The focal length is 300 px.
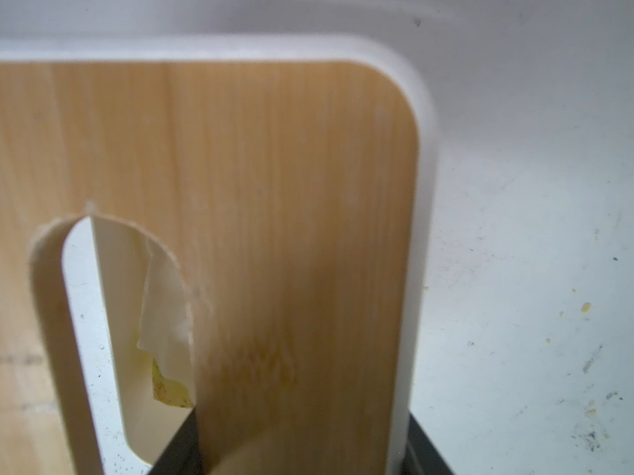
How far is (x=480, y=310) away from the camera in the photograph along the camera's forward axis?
21.0 cm

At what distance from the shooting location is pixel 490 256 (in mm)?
200

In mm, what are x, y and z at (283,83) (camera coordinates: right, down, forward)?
(-6, -23, 47)

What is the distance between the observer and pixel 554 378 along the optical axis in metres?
0.227

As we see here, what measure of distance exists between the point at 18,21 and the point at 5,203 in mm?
179

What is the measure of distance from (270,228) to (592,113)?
21.8 cm

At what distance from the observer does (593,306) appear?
0.697 ft

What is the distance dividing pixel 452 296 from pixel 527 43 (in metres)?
0.143

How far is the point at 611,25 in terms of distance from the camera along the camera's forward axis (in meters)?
0.168

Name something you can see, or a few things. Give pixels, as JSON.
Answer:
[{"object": "yellowish scrap", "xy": [171, 387]}]

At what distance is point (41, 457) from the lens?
7.0cm

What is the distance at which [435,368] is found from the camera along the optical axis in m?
0.221

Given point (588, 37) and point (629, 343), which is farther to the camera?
point (629, 343)

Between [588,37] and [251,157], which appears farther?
[588,37]

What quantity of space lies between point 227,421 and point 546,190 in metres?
0.212

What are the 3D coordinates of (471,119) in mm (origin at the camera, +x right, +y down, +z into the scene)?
(88, -64, 177)

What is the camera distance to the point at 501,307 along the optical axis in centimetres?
21.0

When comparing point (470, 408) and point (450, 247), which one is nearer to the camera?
point (450, 247)
